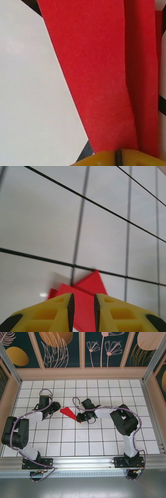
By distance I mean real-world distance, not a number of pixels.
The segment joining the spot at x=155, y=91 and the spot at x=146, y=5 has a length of 2.5 centimetres.
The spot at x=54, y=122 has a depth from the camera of 11.3 centimetres.
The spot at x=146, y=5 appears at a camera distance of 8.3 centimetres.
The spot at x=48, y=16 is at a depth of 10.5 centimetres.
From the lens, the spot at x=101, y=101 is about 9.6 centimetres away.
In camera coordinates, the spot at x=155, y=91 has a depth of 8.5 centimetres.
